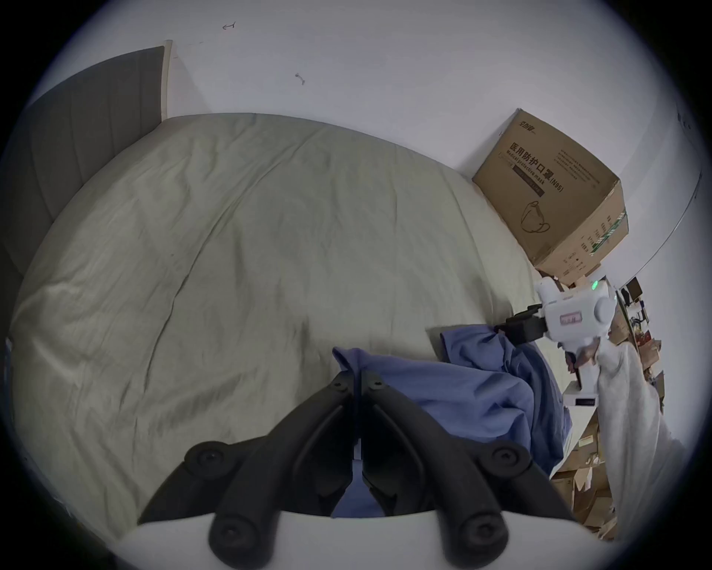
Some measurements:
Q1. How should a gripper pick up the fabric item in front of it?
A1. Pinch an edge and lift gently

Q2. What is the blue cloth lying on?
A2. The blue cloth is lying on the bed with the pale green sheet.

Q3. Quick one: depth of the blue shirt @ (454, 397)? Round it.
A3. 0.19 m

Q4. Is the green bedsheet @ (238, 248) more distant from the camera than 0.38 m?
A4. No

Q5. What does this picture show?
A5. A black gripper reaches toward blue cloth on a bed with a pale green sheet, while a second white and black gripper is held at the right near a cardboard box.

